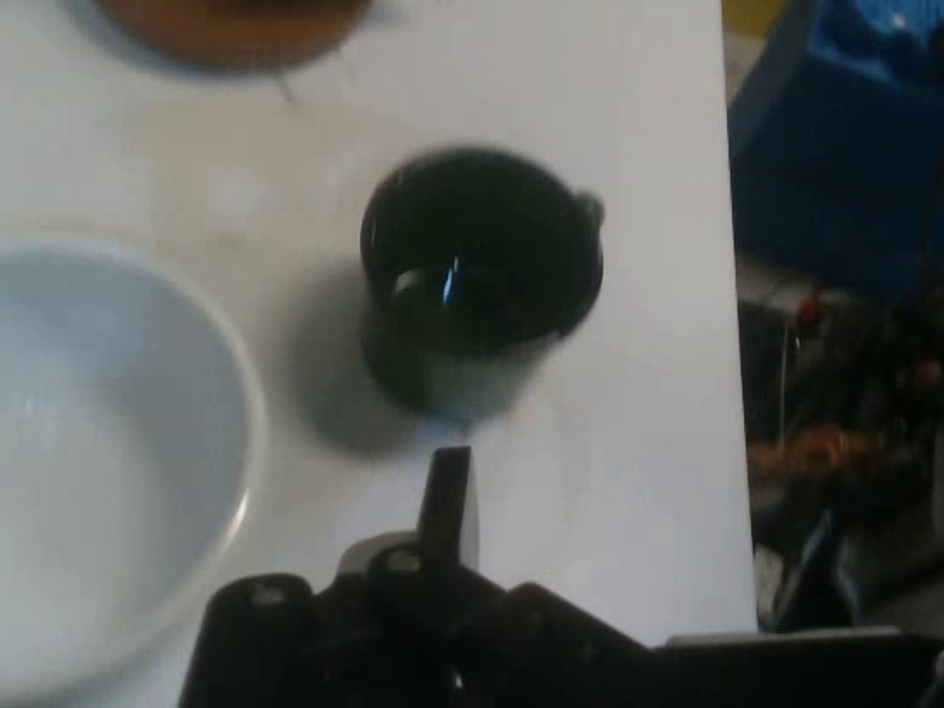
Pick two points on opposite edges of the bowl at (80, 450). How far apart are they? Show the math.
Actual size: about 13.4 cm
Opposite edges: (110, 252), (110, 674)
Apparent size = 674 - 252 = 422 px
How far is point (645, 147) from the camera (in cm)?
51.6
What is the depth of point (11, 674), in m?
0.329
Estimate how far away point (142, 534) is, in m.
0.358
